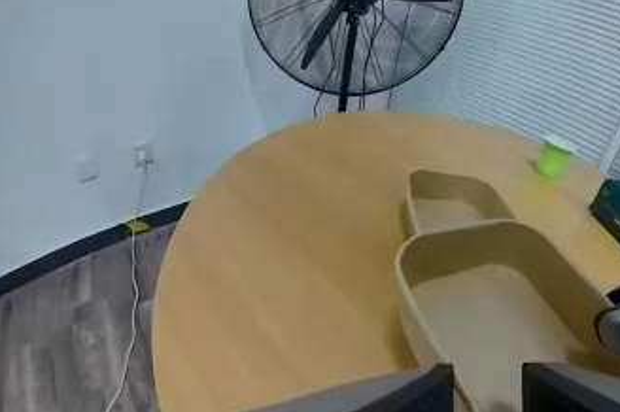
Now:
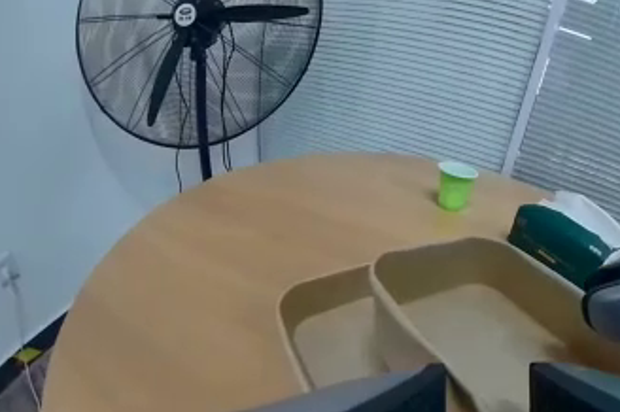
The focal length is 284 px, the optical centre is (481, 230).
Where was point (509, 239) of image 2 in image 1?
[590, 207]
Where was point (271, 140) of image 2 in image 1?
[401, 101]
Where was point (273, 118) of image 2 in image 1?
[407, 84]
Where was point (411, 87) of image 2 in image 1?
[531, 76]
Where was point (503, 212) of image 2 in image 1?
[590, 186]
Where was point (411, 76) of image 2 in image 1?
[533, 66]
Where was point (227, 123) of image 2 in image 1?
[368, 81]
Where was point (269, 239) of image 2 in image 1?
[402, 155]
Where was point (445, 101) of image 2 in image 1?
[560, 92]
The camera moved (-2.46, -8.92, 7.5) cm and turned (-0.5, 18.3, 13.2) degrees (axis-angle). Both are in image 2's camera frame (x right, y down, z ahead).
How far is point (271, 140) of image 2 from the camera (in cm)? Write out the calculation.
Same point in image 1: (401, 101)
Lens distortion: too large to triangulate
Estimated depth ≈ 101.8 cm
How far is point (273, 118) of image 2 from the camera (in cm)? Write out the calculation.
Same point in image 1: (407, 84)
Lens distortion: too large to triangulate
Estimated depth ≈ 97.5 cm
